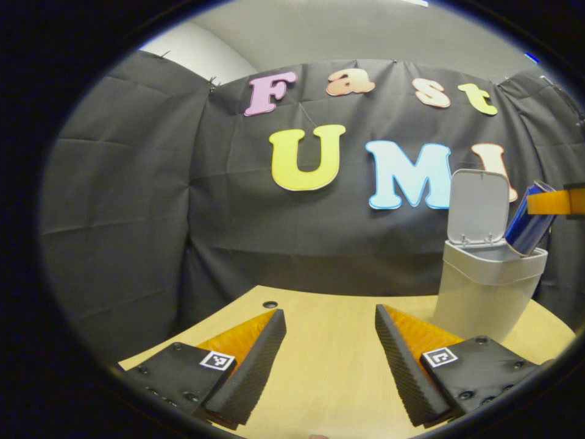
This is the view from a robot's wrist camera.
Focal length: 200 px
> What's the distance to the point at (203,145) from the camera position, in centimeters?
99.3 centimeters
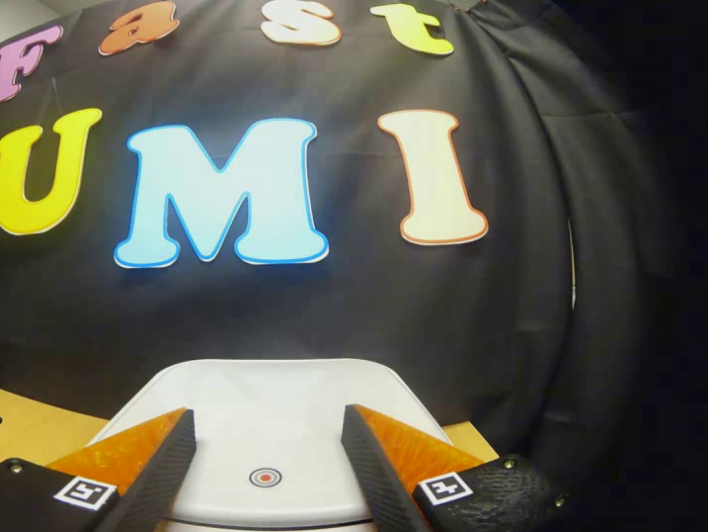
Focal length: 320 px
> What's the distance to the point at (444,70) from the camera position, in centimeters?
57.5 centimeters
